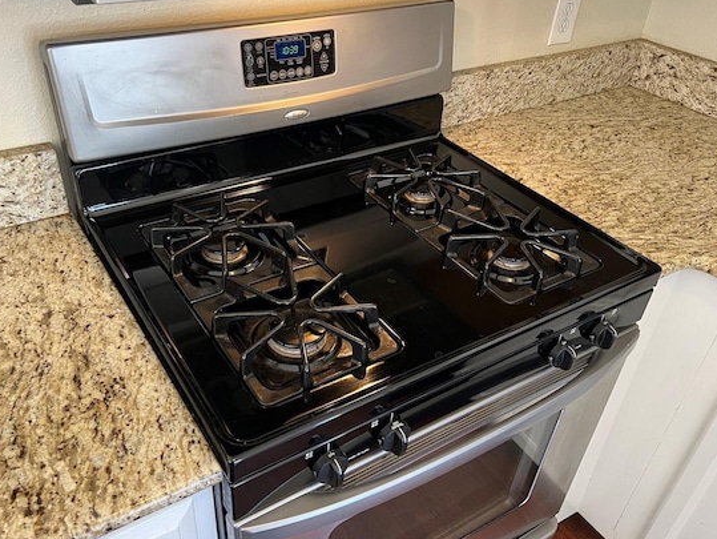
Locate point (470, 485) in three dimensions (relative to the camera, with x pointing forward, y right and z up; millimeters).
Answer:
(1037, 181, -349)

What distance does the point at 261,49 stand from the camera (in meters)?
1.02

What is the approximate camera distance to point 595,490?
1422 mm

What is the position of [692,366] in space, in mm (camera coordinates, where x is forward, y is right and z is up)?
(1154, 593, -173)

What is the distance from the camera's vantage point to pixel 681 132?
4.90ft

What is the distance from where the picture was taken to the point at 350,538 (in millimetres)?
886

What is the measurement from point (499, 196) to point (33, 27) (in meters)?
0.79

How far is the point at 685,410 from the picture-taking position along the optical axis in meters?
1.19

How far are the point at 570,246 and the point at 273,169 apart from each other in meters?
0.52

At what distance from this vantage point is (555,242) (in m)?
1.03

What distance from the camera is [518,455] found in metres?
1.08

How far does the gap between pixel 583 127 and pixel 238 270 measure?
944 millimetres

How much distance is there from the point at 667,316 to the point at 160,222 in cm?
89

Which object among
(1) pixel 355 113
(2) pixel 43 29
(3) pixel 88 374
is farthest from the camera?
(1) pixel 355 113

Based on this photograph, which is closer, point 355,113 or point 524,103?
point 355,113

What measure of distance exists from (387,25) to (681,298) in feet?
2.29

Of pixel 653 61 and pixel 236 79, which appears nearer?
pixel 236 79

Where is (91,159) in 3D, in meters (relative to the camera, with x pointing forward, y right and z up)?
(0.95, -0.40, 0.16)

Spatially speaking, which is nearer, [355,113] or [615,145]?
[355,113]

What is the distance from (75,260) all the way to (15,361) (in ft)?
0.72

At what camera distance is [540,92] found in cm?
155

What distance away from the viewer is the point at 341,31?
42.7 inches

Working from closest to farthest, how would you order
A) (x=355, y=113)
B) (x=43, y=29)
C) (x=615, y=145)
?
(x=43, y=29) < (x=355, y=113) < (x=615, y=145)
